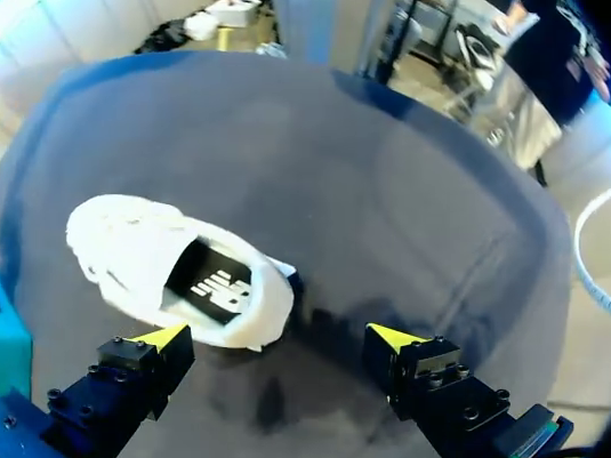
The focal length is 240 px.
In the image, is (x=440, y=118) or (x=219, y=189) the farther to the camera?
(x=440, y=118)

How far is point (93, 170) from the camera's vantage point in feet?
0.873

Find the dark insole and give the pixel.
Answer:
(211, 287)

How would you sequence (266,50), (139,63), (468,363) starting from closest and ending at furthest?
1. (468,363)
2. (139,63)
3. (266,50)

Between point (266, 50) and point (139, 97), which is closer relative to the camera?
point (139, 97)

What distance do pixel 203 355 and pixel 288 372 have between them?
9.1 centimetres

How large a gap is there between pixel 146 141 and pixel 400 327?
0.420 m

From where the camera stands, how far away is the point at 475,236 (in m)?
0.282

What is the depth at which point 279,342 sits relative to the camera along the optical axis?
22.5 centimetres

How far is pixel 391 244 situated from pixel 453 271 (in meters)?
0.098

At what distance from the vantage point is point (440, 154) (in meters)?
0.318

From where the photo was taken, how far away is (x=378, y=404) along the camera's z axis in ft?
0.689

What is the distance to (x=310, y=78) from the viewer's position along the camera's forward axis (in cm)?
34.2

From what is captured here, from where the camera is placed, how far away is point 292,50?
631 mm

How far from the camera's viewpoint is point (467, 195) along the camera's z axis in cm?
30.1

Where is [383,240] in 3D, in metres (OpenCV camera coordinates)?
(0.089, 0.013, 0.268)

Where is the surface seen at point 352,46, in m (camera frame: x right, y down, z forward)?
(0.156, -0.542, 0.559)

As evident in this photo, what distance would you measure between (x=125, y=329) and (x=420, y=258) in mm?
365
